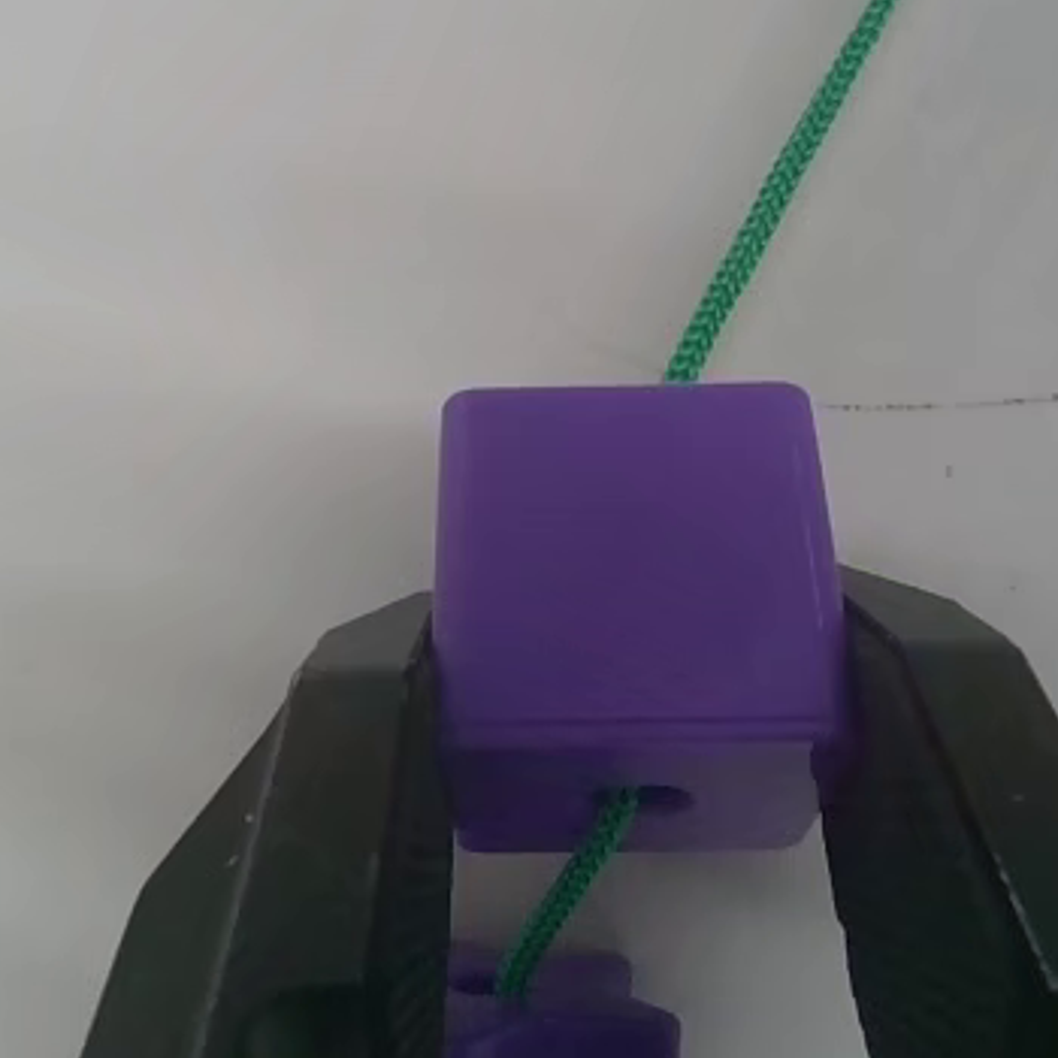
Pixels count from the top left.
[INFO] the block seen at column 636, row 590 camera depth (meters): 0.08
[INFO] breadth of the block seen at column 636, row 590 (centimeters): 3
